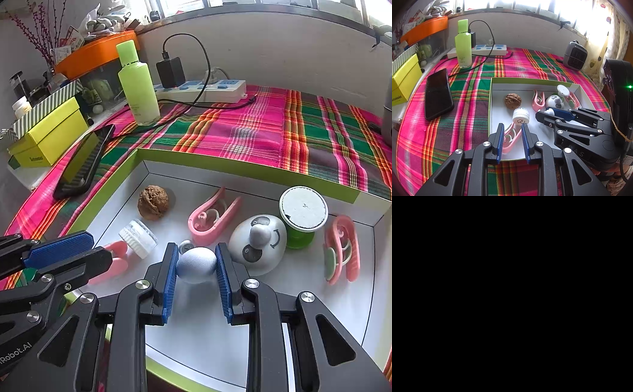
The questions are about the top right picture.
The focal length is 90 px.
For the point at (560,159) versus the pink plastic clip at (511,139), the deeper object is the pink plastic clip at (511,139).
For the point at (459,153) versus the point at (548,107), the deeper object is the point at (548,107).
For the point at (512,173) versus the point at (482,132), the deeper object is the point at (482,132).
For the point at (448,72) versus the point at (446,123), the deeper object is the point at (448,72).
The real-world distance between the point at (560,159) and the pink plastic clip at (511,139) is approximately 7.8 centimetres.
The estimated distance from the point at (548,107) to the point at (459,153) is 16.2 centimetres.
